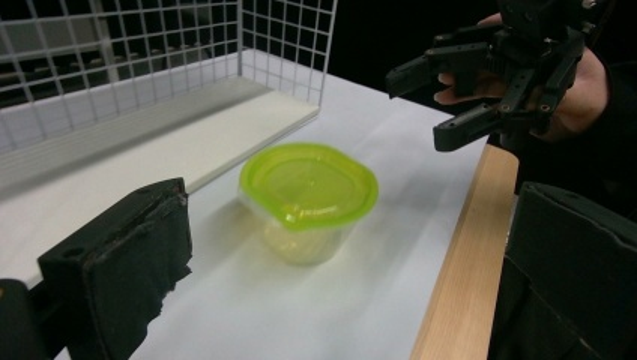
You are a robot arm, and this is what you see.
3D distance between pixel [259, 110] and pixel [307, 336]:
310 millimetres
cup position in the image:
[304, 231]
